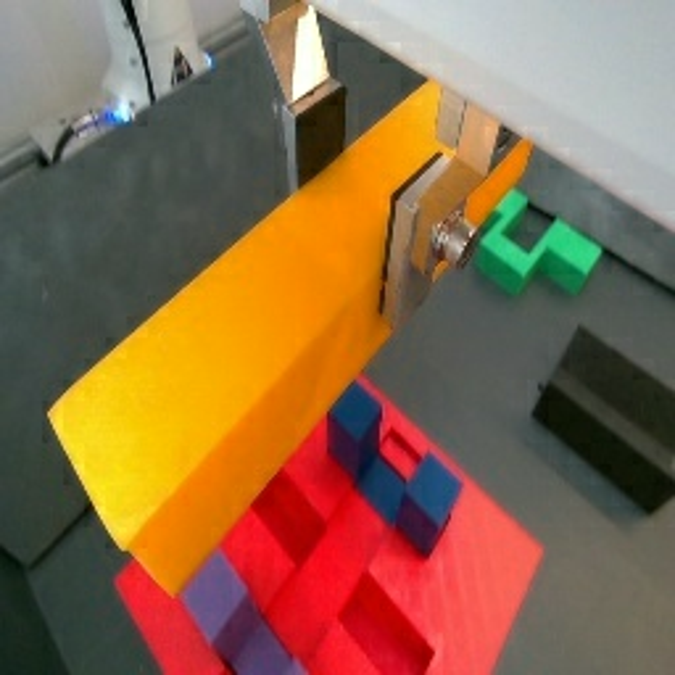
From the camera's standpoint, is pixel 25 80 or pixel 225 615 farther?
pixel 25 80

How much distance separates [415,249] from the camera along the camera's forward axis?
127 millimetres

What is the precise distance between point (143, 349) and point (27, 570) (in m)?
0.361

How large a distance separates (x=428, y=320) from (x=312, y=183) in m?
0.356

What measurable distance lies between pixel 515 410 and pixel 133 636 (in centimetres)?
39.1

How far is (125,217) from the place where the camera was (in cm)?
40.0

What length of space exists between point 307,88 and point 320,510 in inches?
9.84

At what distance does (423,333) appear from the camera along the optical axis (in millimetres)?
480

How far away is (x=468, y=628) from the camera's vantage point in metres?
0.289

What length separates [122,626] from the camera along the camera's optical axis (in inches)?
13.44

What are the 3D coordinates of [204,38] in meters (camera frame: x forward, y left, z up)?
(0.870, 0.266, 0.482)

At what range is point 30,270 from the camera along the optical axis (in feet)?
1.173

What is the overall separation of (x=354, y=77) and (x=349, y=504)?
0.419 meters

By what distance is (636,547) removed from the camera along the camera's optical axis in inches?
14.37

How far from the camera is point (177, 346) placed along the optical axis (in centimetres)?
11.9

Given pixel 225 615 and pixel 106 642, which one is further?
pixel 106 642

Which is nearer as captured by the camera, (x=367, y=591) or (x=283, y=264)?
(x=283, y=264)

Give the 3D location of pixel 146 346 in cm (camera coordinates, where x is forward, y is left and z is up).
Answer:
(11.8, 5.2, -0.1)

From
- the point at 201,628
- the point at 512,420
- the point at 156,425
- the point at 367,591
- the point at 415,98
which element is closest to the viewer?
the point at 156,425

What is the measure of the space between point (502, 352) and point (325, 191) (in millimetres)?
372

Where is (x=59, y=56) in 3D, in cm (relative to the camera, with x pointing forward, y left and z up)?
(74.7, 49.3, 38.9)

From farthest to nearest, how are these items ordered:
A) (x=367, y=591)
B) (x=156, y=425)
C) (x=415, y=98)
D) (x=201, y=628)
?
(x=367, y=591), (x=201, y=628), (x=415, y=98), (x=156, y=425)

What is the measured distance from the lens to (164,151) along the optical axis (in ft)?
1.375
